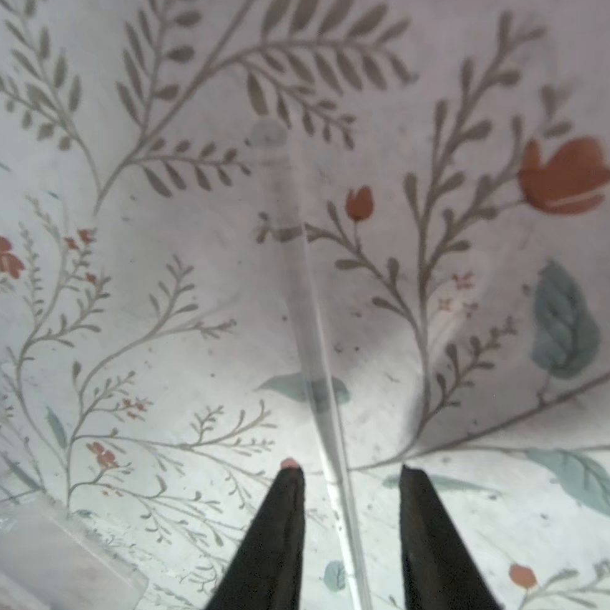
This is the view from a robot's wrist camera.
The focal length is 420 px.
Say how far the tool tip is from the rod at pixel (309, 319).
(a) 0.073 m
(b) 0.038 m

b

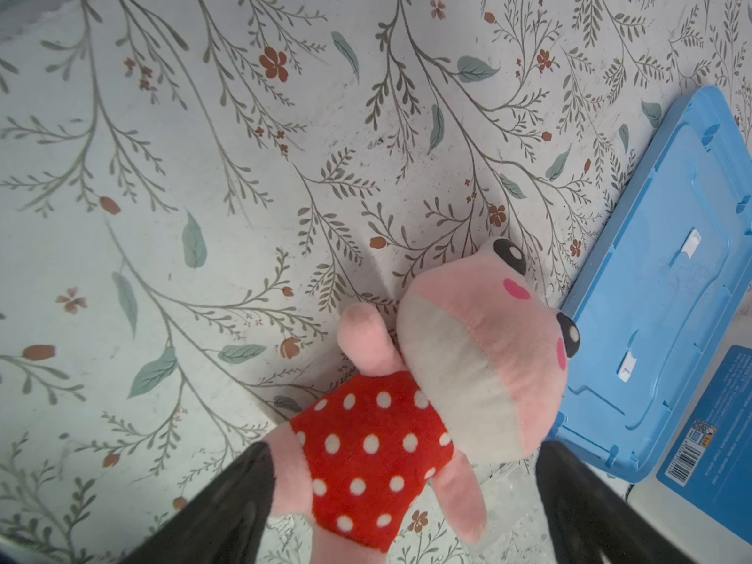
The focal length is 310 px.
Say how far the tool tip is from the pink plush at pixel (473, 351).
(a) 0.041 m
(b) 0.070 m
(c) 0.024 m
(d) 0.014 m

b

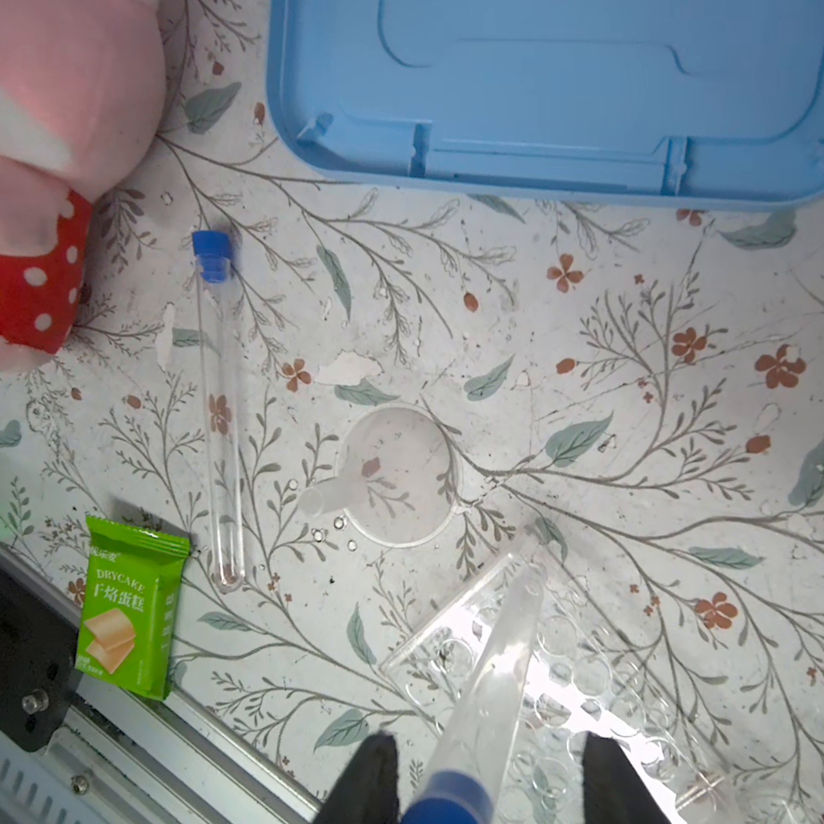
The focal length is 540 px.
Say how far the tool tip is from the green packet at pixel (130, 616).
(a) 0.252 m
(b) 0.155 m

a

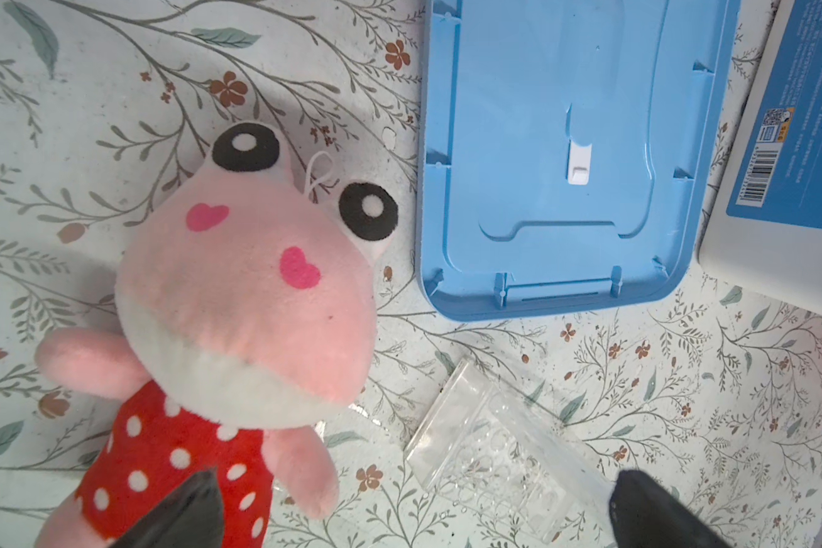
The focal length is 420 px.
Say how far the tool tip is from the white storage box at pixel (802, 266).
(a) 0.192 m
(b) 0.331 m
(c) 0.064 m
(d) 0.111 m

b

